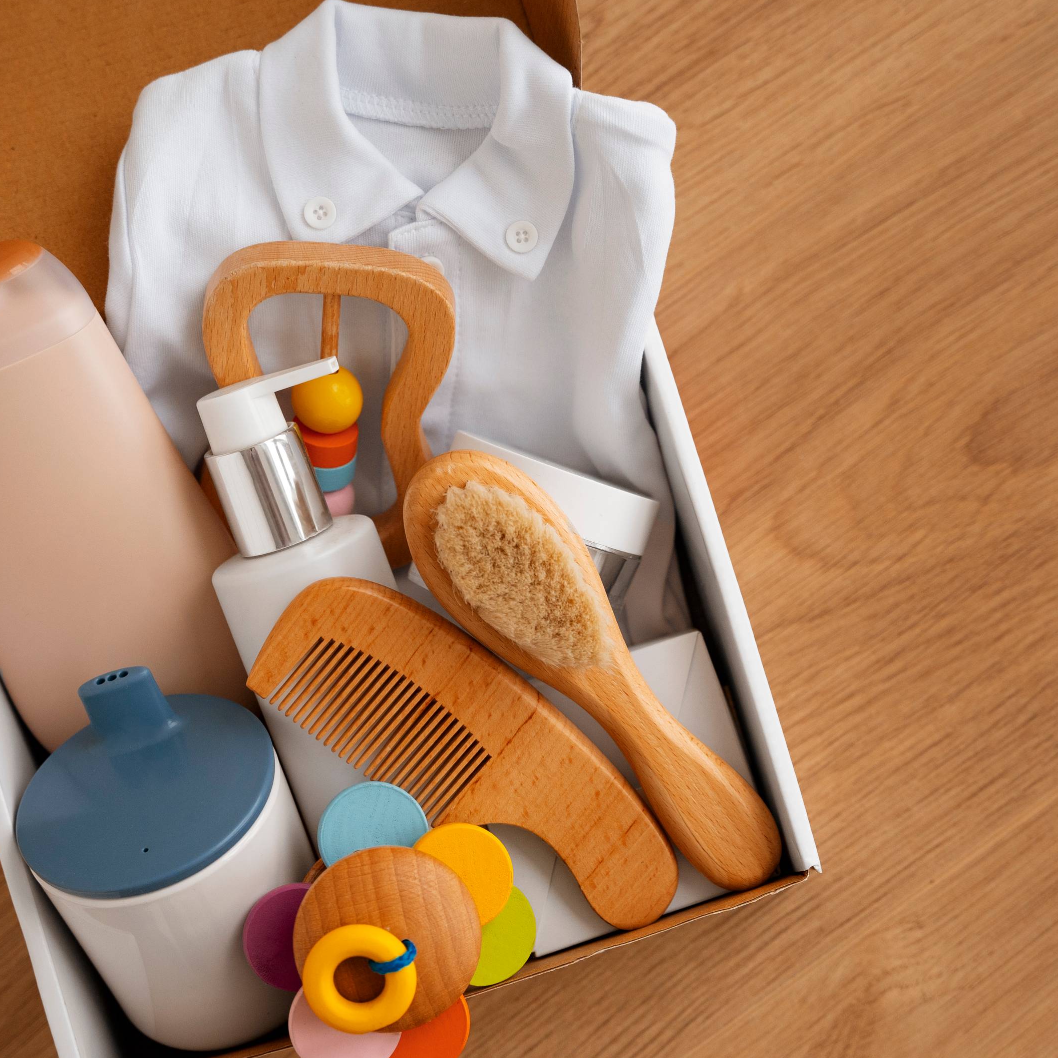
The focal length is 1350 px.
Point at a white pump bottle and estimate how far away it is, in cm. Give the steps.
Location: (279, 548)
Edges: (256, 379), (314, 832)
Size in the image = √((314 - 256)² + (832 - 379)²) = 457 px
Actual size ≈ 13.8 cm
Depth = focal length · actual size / size in the image = 1350 · 13.8 / 457 = 40.8 cm
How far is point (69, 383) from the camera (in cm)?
40.2
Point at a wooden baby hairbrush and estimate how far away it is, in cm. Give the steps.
Location: (578, 648)
Edges: (427, 463), (766, 878)
Size in the image = √((766 - 427)² + (878 - 463)²) = 536 px
Actual size ≈ 15.2 cm
Depth = focal length · actual size / size in the image = 1350 · 15.2 / 536 = 38.3 cm
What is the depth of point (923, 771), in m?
0.51
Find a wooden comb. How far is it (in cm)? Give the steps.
Location: (462, 738)
Edges: (285, 615), (677, 884)
Size in the image = √((677 - 285)² + (884 - 615)²) = 475 px
Actual size ≈ 14.2 cm
Depth = focal length · actual size / size in the image = 1350 · 14.2 / 475 = 40.4 cm
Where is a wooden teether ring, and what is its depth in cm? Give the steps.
Location: (335, 281)
Edges: (251, 246), (427, 446)
Size in the image = √((427 - 251)² + (446 - 246)²) = 266 px
Actual size ≈ 8.4 cm
Depth = focal length · actual size / size in the image = 1350 · 8.4 / 266 = 42.6 cm
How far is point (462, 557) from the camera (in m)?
0.38
